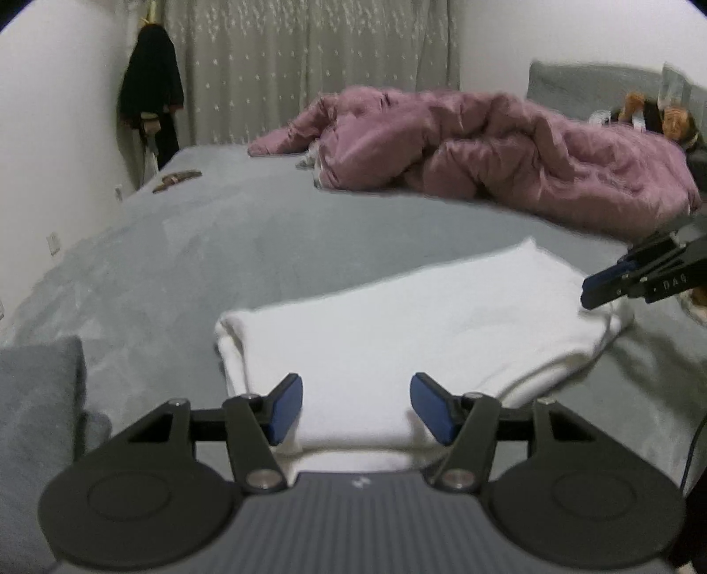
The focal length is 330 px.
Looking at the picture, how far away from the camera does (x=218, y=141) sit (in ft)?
6.797

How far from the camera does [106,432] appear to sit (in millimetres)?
138

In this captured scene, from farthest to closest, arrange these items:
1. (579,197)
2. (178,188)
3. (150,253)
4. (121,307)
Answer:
(178,188) > (579,197) > (150,253) > (121,307)

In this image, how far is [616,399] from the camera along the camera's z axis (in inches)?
7.13

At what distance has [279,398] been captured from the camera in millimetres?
110

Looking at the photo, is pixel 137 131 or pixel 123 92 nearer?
pixel 123 92

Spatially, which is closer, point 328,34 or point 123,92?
point 123,92

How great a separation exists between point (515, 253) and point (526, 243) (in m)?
0.031

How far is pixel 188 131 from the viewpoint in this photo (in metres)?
1.961

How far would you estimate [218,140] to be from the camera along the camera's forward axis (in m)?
2.068

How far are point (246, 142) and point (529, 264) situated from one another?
240.5cm

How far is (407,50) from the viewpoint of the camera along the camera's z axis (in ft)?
6.881

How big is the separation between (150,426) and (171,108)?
2.444 meters

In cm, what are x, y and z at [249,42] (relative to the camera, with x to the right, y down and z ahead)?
(-81.1, -190.1, 172.3)

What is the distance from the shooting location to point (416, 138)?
0.545m

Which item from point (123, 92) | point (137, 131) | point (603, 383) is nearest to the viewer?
point (603, 383)

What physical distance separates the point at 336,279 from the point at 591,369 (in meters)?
0.250

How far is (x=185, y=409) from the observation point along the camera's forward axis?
8.5 cm

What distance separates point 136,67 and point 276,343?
2.409 meters

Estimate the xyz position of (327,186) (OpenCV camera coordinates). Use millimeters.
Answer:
(-67, -234, 625)

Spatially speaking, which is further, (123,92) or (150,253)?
(123,92)

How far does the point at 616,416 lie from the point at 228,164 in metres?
1.170

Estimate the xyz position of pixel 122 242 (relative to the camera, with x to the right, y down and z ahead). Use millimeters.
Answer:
(-355, -91, 389)
